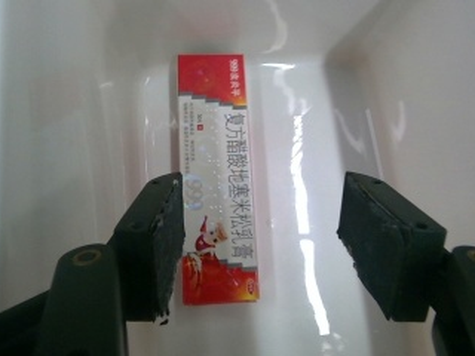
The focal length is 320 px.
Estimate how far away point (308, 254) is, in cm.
19.9
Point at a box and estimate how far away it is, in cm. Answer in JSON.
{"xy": [218, 264], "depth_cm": 17.1}
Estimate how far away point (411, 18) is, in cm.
17.4
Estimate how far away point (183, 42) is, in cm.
18.7
